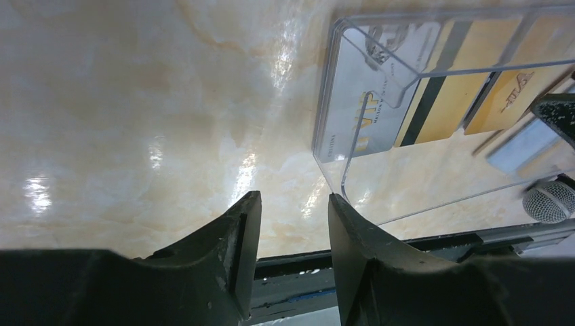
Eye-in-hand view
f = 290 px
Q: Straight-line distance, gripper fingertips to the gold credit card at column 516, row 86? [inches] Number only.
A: 8.0
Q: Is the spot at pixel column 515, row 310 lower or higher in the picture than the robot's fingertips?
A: lower
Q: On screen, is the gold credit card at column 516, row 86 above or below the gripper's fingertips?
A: above
